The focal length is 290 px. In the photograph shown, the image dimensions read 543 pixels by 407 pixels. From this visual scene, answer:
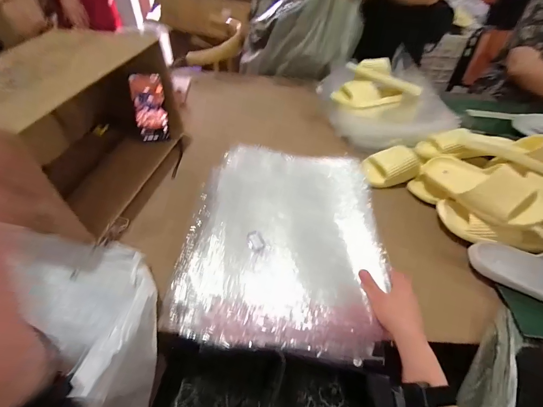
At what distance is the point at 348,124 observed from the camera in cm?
83.7

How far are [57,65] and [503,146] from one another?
98.8cm

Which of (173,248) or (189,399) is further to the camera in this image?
(173,248)

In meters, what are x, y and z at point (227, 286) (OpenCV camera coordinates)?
(-0.071, 0.135, 0.463)

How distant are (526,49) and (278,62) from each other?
909 mm

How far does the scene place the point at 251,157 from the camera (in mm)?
666

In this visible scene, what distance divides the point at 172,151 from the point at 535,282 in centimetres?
83.4

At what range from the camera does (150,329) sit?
44.3 centimetres

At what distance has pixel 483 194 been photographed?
58.5cm

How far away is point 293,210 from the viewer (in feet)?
1.94

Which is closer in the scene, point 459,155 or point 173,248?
point 173,248

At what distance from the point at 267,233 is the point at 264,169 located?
0.17 m

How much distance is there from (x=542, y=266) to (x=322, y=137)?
567 mm

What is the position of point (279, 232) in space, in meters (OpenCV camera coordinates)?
(0.016, 0.056, 0.552)

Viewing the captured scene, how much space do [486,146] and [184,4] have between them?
81.69 inches

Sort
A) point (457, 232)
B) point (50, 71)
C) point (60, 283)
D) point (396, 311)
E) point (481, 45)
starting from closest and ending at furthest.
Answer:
1. point (396, 311)
2. point (60, 283)
3. point (50, 71)
4. point (457, 232)
5. point (481, 45)

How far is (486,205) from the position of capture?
582 millimetres

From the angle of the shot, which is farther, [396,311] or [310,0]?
[310,0]

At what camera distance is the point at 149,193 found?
651mm

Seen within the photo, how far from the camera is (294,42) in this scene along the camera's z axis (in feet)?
3.53

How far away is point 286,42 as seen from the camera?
3.503 ft

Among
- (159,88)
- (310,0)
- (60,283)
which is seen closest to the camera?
(60,283)

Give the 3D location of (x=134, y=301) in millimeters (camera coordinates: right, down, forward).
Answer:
(-206, 147, 429)
